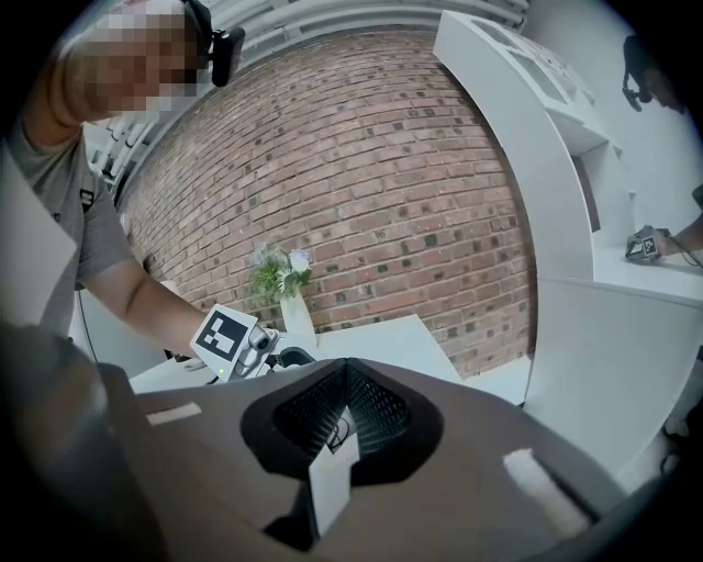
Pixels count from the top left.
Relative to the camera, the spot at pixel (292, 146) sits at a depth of 56 centimetres.
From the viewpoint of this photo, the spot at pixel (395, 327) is 50 centimetres away.
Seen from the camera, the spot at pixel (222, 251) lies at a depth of 65 centimetres.
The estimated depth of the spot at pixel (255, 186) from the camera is 59 centimetres.
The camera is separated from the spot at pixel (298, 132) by 55 centimetres.
